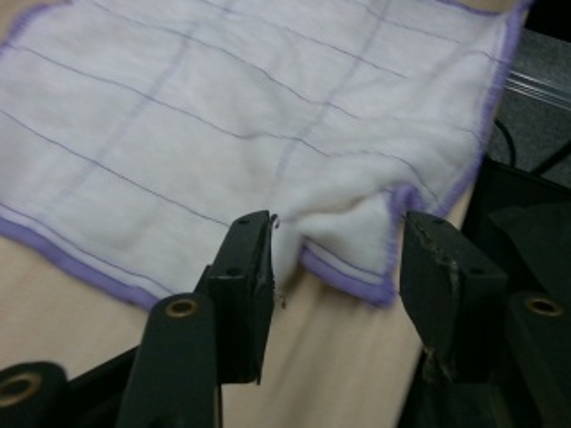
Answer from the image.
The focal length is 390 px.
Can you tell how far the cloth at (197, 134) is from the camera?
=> Its depth is about 18.8 centimetres.
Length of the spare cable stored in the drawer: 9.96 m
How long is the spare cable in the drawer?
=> 9.96 m
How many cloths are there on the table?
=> One
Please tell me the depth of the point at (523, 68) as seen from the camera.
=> Looks like 110.4 centimetres.
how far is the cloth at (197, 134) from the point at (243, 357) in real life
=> It comes to 13.6 centimetres.
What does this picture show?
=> A white cloth with purple edging and thin purple lines lies on a pale wooden surface, with a black two-fingered gripper reaching towards its bunched-up corner.
